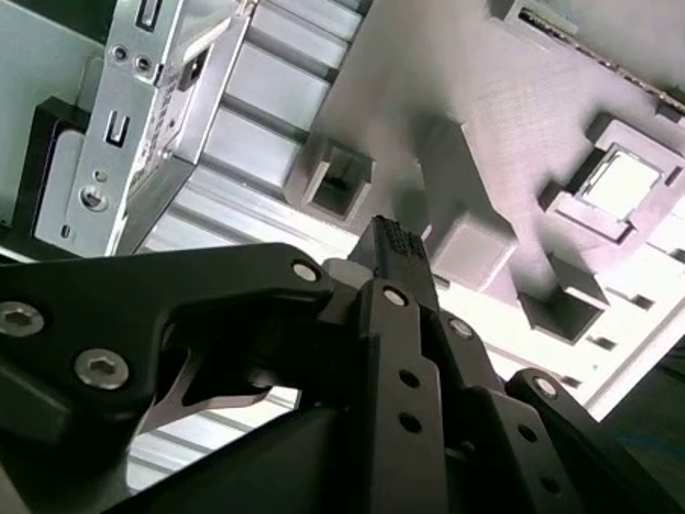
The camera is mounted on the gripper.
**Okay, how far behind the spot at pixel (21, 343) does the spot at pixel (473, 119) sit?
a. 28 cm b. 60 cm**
a

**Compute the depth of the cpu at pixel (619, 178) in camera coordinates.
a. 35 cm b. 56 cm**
a

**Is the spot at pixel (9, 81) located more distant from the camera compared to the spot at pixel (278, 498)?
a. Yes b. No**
a

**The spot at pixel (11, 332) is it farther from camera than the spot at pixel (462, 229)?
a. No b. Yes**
a

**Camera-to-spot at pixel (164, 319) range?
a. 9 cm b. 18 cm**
a

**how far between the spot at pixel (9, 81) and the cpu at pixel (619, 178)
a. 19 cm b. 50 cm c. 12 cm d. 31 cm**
d

